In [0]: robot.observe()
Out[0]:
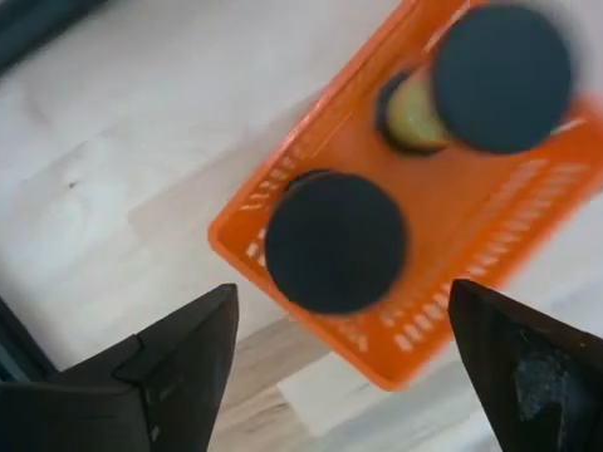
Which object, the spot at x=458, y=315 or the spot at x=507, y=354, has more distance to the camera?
the spot at x=458, y=315

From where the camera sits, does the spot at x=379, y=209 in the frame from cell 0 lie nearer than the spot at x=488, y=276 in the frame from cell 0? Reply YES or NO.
YES

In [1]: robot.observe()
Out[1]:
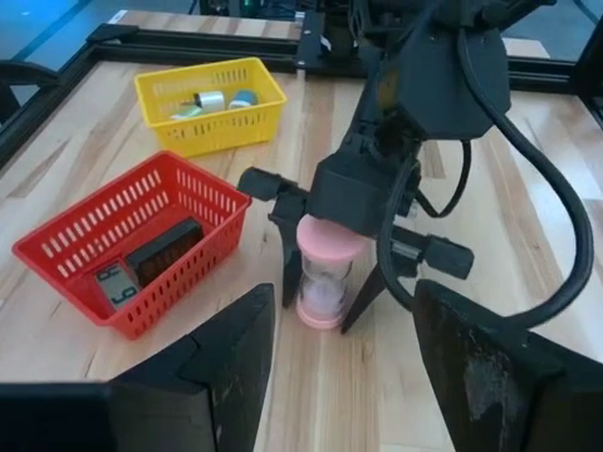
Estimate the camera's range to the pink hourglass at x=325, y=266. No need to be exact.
276 millimeters

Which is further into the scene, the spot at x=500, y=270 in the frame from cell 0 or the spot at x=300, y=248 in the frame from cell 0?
the spot at x=500, y=270 in the frame from cell 0

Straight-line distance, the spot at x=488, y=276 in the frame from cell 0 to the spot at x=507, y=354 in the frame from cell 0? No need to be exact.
118 millimeters

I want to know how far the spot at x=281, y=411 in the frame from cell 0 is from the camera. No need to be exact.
246 millimeters

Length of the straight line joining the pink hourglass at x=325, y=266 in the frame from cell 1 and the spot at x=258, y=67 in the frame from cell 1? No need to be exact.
330 millimeters

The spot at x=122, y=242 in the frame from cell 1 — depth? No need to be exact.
379 millimeters

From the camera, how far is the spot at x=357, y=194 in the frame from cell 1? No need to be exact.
243 millimeters

